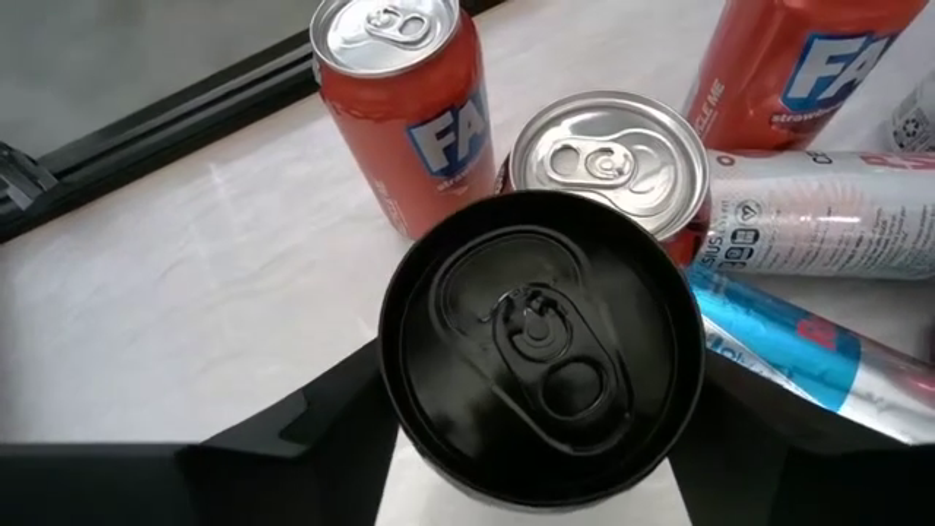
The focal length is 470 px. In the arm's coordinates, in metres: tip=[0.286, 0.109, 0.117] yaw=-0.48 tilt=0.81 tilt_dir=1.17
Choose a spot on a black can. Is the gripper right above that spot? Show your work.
Black can: pixel (541, 344)
Where the gripper would land: (515, 350)
Error right in the picture ≈ 0.004 m
Error up in the picture ≈ -0.006 m
Picture right, in the arm's axes = (cos(yaw), sin(yaw)) = (cos(-0.48), sin(-0.48)) = (0.887, -0.462)
Picture up, in the arm's axes = (-sin(yaw), cos(yaw)) = (0.462, 0.887)
Move = error right · picture right + error up · picture up = 0.004 · (0.887, -0.462) + (-0.006) · (0.462, 0.887) = (0.001, -0.007) m
Goal = tip + move = (0.286, 0.109) + (0.001, -0.007) = (0.287, 0.102) m
Distance to move = √(0.001² + (-0.007)²) = 0.007 m
Lined up (within 0.02 m)? 0.007 < 0.02, so yes
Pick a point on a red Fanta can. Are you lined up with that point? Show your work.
Red Fanta can: pixel (402, 108)
Where the gripper would land: (515, 350)
Error right in the picture ≈ -0.036 m
Error up in the picture ≈ 0.095 m
Picture right, in the arm's axes = (cos(yaw), sin(yaw)) = (cos(-0.48), sin(-0.48)) = (0.887, -0.462)
Picture up, in the arm's axes = (-sin(yaw), cos(yaw)) = (0.462, 0.887)
Move = error right · picture right + error up · picture up = -0.036 · (0.887, -0.462) + 0.095 · (0.462, 0.887) = (0.012, 0.101) m
Goal = tip + move = (0.286, 0.109) + (0.012, 0.101) = (0.298, 0.210) m
Distance to move = √(0.012² + 0.101²) = 0.102 m
Lined up (within 0.02 m)? 0.102 ≥ 0.02, so no
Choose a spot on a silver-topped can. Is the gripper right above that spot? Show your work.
Silver-topped can: pixel (614, 152)
Where the gripper would land: (515, 350)
Error right in the picture ≈ 0.031 m
Error up in the picture ≈ 0.059 m
Picture right, in the arm's axes = (cos(yaw), sin(yaw)) = (cos(-0.48), sin(-0.48)) = (0.887, -0.462)
Picture up, in the arm's axes = (-sin(yaw), cos(yaw)) = (0.462, 0.887)
Move = error right · picture right + error up · picture up = 0.031 · (0.887, -0.462) + 0.059 · (0.462, 0.887) = (0.055, 0.038) m
Goal = tip + move = (0.286, 0.109) + (0.055, 0.038) = (0.341, 0.147) m
Distance to move = √(0.055² + 0.038²) = 0.067 m
Lined up (within 0.02 m)? 0.067 ≥ 0.02, so no
